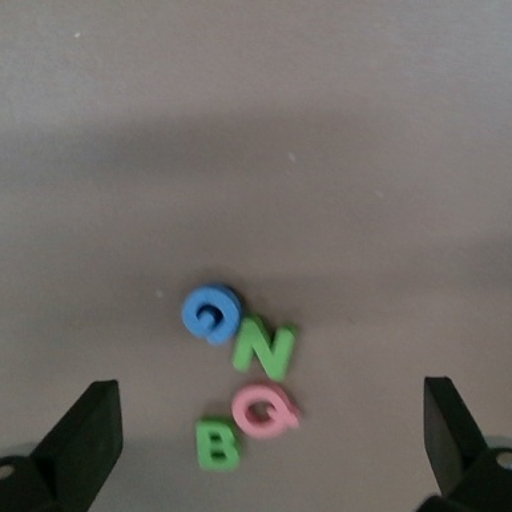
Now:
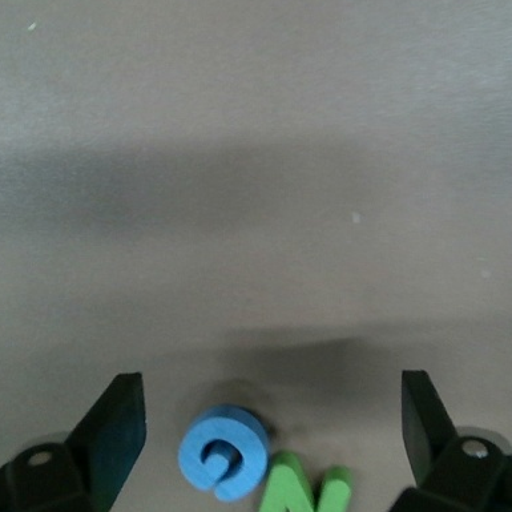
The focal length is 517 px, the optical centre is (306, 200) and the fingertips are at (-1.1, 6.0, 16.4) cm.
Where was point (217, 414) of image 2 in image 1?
[207, 287]
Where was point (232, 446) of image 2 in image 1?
[217, 309]
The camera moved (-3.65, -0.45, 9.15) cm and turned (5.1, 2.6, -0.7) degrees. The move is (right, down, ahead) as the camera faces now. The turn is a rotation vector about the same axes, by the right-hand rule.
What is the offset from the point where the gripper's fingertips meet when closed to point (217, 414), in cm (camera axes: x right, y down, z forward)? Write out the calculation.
Same point in image 1: (207, 287)
Lens distortion: small
With the camera's turn undone = (207, 287) rotated by (-5.1, -2.6, 0.7) degrees = (179, 335)
Disparity in y = 335 − 414 = -79 px
Pixels from centre = 335 − 200 = 135 px
Depth = (focal length × move down − pixels from centre × move ahead) ÷ disparity = (517 × (-0.45) − 135 × 9.15) ÷ (-79) = (-232.65 − 1235.25) ÷ (-79) = -1467.9 ÷ (-79) = 18.6 cm
Right of the camera = (x − centre x) × depth ÷ focal length = (217 − 306) × 18.6 ÷ 517 = -3.2 cm
Down from the camera = (y − centre y) × depth ÷ focal length = (414 − 200) × 18.6 ÷ 517 = 7.7 cm
From the fingertips = (right, down, depth) − fingertips = (-3.2, 7.7, 18.6) − (-1.1, 6.0, 16.4) = (-2.1, 1.7, 2.2) cm
If I closed now, would that point be between the fingertips? no
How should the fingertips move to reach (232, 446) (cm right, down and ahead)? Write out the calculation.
Same point in image 1: (217, 309)
Lens distortion: small
With the camera's turn undone = (217, 309) rotated by (-5.1, -2.6, 0.7) degrees = (189, 358)
Disparity in y = 358 − 446 = -88 px
Pixels from centre = 358 − 200 = 158 px
Depth = (focal length × move down − pixels from centre × move ahead) ÷ disparity = (517 × (-0.45) − 158 × 9.15) ÷ (-88) = (-232.65 − 1445.7) ÷ (-88) = -1678.35 ÷ (-88) = 19.1 cm
Right of the camera = (x − centre x) × depth ÷ focal length = (232 − 306) × 19.1 ÷ 517 = -2.7 cm
Down from the camera = (y − centre y) × depth ÷ focal length = (446 − 200) × 19.1 ÷ 517 = 9.1 cm
From the fingertips = (right, down, depth) − fingertips = (-2.7, 9.1, 19.1) − (-1.1, 6.0, 16.4) = (-1.6, 3.1, 2.7) cm
If I closed now, would that point be between the fingertips? no
